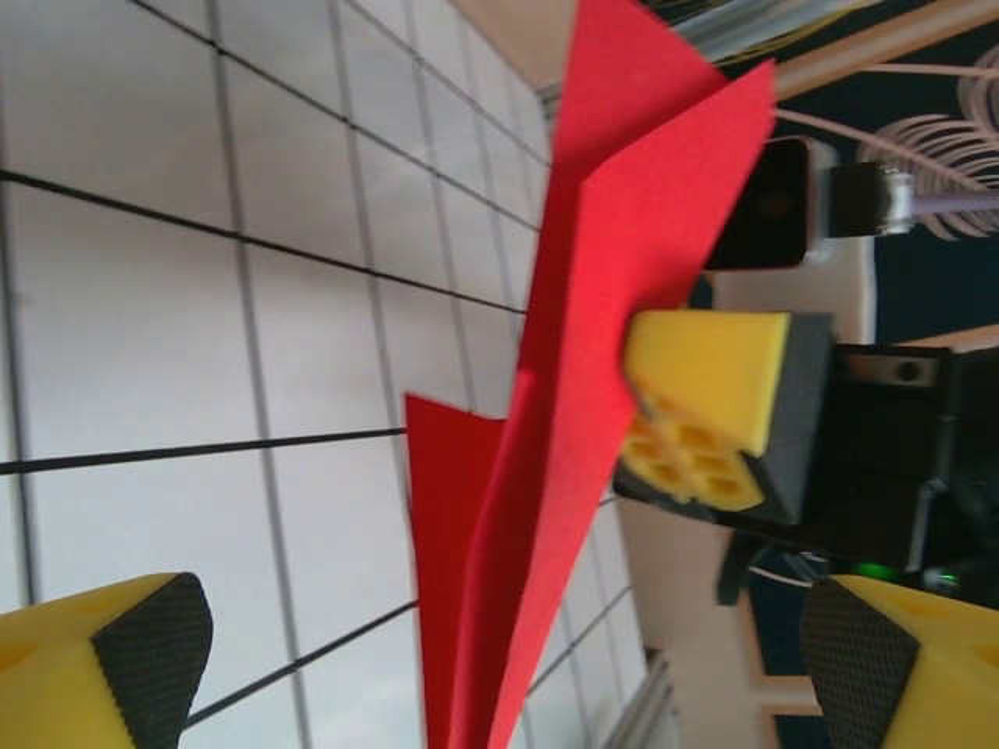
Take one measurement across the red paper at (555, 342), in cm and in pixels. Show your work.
Actual size ≈ 15.4 cm
Edge pixels: (423, 651), (683, 44)
Size in pixels = √((683 − 423)² + (651 − 44)²) = 660 px
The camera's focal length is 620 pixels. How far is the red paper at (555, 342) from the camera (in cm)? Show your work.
Depth = focal length × actual size ÷ size in pixels = 620 × 15.4 ÷ 660 = 14.5 cm
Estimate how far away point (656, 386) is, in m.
0.140
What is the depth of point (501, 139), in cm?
62.8
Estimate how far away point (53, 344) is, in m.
0.212
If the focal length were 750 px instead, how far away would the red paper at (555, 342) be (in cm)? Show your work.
Depth = focal length × actual size ÷ size in pixels = 750 × 15.4 ÷ 660 = 17.5 cm
